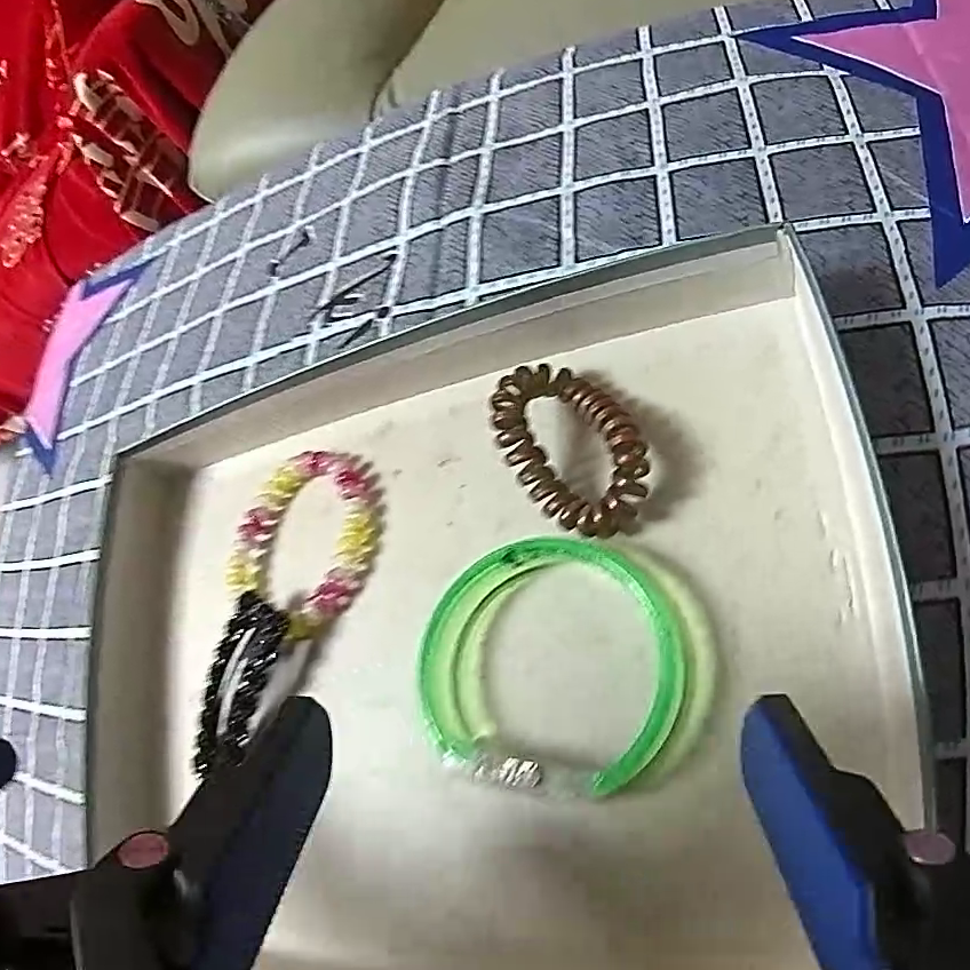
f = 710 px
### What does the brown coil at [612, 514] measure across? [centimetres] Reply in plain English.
To grasp the brown coil at [612, 514], the gripper must open about 3.8 centimetres.

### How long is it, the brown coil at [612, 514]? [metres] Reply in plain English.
In real life, the brown coil at [612, 514] is about 0.061 metres long.

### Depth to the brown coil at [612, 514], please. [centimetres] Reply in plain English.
The brown coil at [612, 514] lies at roughly 19.8 centimetres from the camera.

